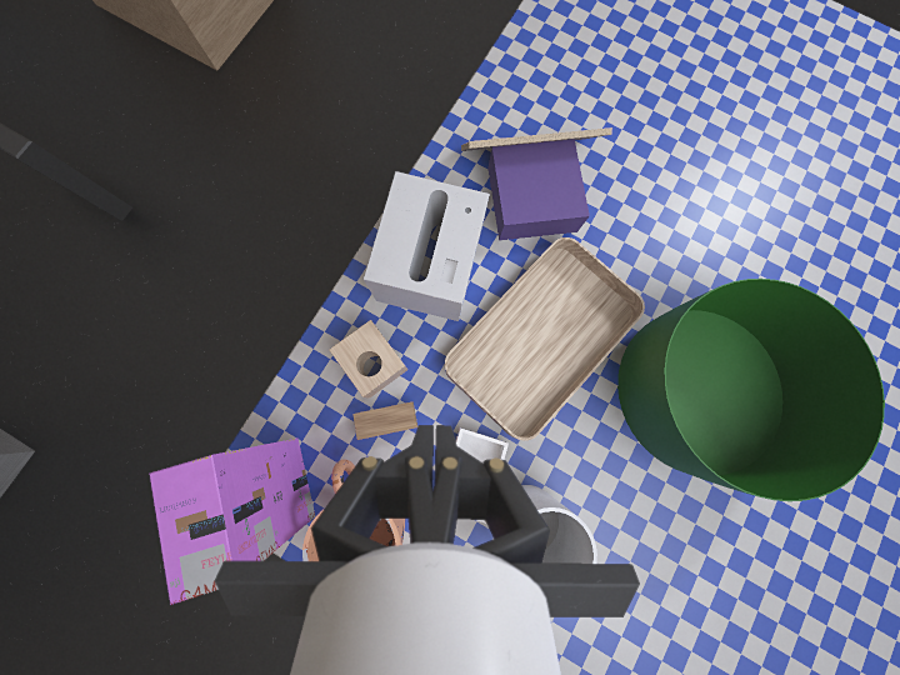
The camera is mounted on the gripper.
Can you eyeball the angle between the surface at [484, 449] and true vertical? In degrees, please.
90°
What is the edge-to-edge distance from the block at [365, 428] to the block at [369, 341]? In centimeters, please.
1.4 centimeters
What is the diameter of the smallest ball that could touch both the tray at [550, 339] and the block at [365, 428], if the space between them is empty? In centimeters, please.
4.8 centimeters
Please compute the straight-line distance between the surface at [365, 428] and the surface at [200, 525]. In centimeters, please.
17.8 centimeters
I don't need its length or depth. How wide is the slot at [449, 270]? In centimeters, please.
1.2 centimeters
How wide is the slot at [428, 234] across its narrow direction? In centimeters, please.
1.9 centimeters
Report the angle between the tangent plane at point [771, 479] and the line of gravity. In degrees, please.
2°
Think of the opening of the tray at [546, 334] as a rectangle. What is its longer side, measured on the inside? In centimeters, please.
20.5 centimeters
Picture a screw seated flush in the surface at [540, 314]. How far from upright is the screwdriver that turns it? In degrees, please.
0°
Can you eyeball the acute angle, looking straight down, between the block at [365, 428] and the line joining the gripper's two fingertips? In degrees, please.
12°
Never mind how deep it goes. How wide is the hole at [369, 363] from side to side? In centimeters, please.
2.6 centimeters
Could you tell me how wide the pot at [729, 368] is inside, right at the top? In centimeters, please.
19.3 centimeters
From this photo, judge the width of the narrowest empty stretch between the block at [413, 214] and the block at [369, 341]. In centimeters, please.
3.0 centimeters
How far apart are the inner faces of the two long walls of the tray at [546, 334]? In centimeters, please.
12.1 centimeters
